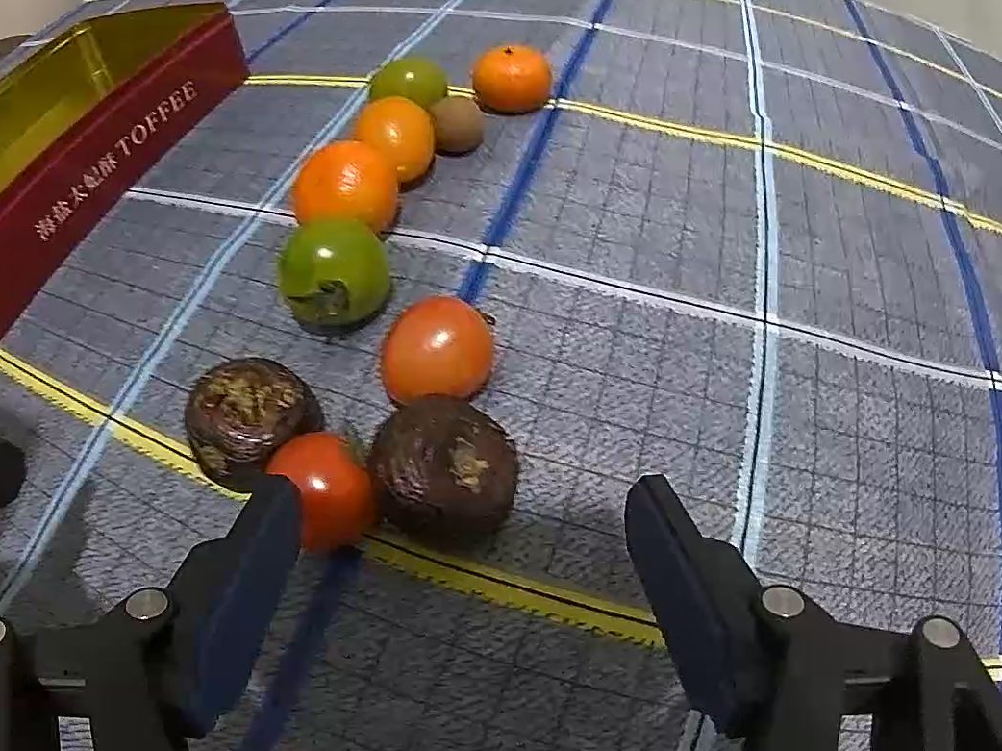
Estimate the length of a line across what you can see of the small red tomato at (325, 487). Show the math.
Physical span ≈ 3.0 cm
Opposite edges: (300, 436), (352, 543)
Apparent span = sqrt((352 - 300)^2 + (543 - 436)^2) = 119 px
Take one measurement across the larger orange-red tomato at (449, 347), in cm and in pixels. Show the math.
Physical span ≈ 3.2 cm
Opposite edges: (380, 352), (494, 344)
Apparent span = sqrt((494 - 380)^2 + (352 - 344)^2) = 114 px
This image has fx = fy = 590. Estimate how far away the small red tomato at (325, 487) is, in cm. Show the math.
Distance = focal length * physical span / apparent span = 590 * 3.0 / 119 = 14.9 cm
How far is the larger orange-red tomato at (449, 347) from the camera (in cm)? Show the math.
Distance = focal length * physical span / apparent span = 590 * 3.2 / 114 = 16.6 cm
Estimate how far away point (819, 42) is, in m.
0.327
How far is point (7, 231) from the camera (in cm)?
20.2
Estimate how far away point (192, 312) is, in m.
0.210
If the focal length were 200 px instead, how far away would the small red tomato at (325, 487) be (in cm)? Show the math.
Distance = focal length * physical span / apparent span = 200 * 3.0 / 119 = 5.0 cm
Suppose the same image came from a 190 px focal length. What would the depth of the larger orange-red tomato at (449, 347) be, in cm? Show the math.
Distance = focal length * physical span / apparent span = 190 * 3.2 / 114 = 5.3 cm
